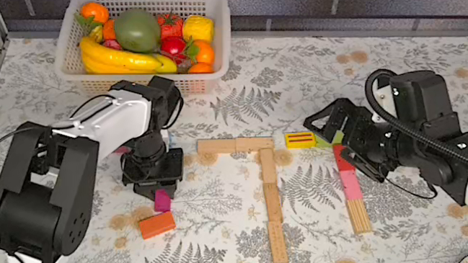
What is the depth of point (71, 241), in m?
0.560
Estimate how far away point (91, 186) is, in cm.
57.5
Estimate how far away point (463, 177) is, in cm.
57.3
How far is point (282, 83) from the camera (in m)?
1.148
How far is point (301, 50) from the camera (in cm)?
121.2
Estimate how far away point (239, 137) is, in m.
1.054
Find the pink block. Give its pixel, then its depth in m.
(350, 180), 0.985 m
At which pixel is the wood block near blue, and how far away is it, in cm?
(267, 158), 101.7 cm
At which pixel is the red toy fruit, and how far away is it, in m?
(174, 27), 1.168 m
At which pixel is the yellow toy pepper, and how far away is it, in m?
(201, 28), 1.160 m
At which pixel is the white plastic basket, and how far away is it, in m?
(214, 3), 1.171 m
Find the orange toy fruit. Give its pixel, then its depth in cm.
(97, 11), 115.0 cm
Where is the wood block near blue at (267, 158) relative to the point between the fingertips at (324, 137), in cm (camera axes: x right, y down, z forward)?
-7.4, 5.9, 18.4
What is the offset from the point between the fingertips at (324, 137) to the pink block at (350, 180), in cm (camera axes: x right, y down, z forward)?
7.8, 9.6, 15.1
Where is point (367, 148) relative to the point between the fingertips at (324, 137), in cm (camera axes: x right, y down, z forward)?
4.0, 0.3, -10.3
